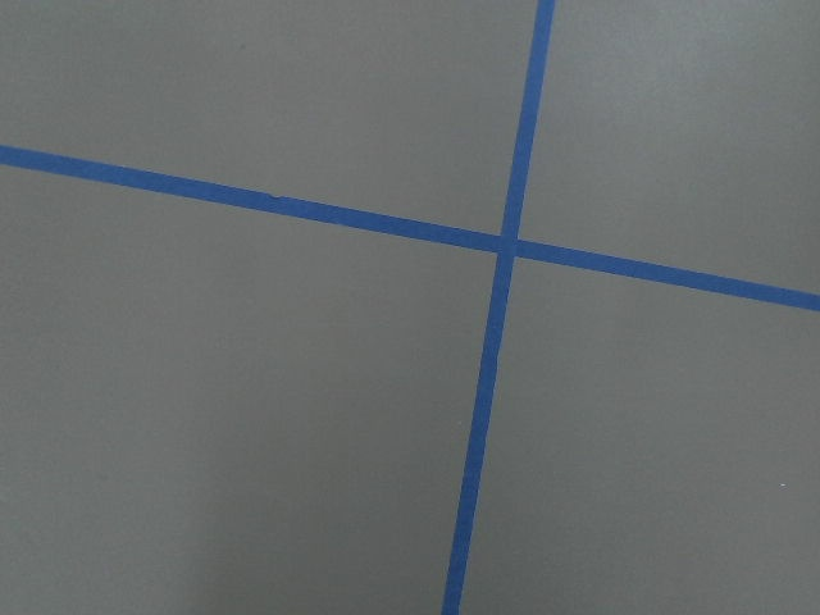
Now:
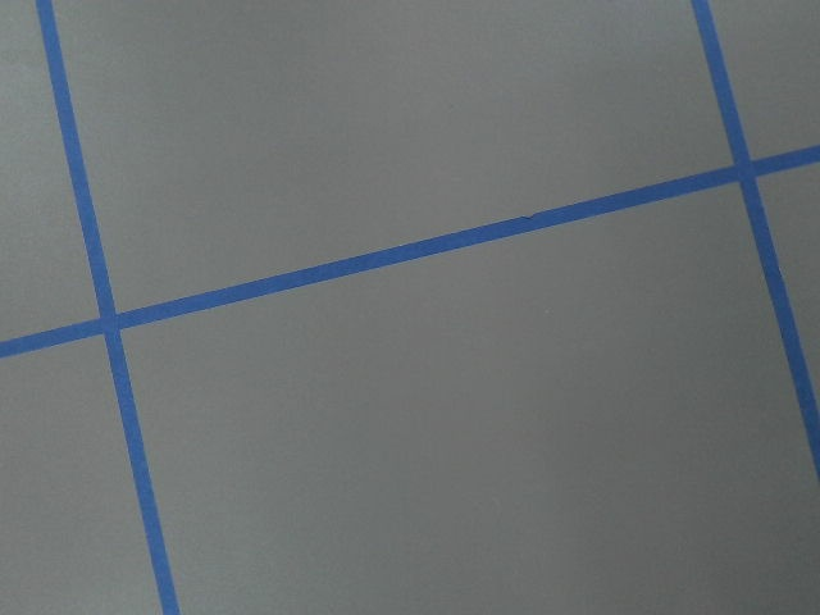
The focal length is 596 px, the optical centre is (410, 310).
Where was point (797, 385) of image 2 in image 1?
[467, 474]
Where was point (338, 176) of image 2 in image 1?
[89, 63]
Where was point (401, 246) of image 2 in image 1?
[125, 168]
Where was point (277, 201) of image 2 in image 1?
[7, 60]
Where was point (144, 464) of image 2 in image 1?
out of view
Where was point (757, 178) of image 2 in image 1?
[516, 258]
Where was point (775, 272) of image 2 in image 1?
[493, 356]
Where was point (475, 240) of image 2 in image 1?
[208, 196]
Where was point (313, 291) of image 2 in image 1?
[4, 173]
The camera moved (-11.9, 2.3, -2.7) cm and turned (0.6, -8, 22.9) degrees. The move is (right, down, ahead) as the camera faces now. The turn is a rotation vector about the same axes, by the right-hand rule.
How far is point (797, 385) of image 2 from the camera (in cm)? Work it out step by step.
Match in image 1: (467, 474)
Lens distortion: small
With the camera's turn undone = (467, 474) rotated by (-0.6, 8, -22.9) degrees = (614, 433)
Disparity in x = 614 - 797 = -183 px
Pixels from centre = 614 - 410 = 204 px
Depth = (focal length · move right - pixels from centre · move ahead) / disparity = (596 · (-11.9) - 204 · (-2.7)) / (-183) = (-7092.4 - (-550.8)) / (-183) = -6541.6 / (-183) = 35.7 cm
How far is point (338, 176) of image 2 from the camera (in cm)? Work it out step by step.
Match in image 1: (89, 63)
Lens distortion: small
With the camera's turn undone = (89, 63) rotated by (-0.6, 8, -22.9) degrees = (126, 205)
Disparity in x = 126 - 338 = -212 px
Pixels from centre = 126 - 410 = -284 px
Depth = (focal length · move right - pixels from centre · move ahead) / disparity = (596 · (-11.9) - (-284) · (-2.7)) / (-212) = (-7092.4 - 766.8) / (-212) = -7859.2 / (-212) = 37.1 cm
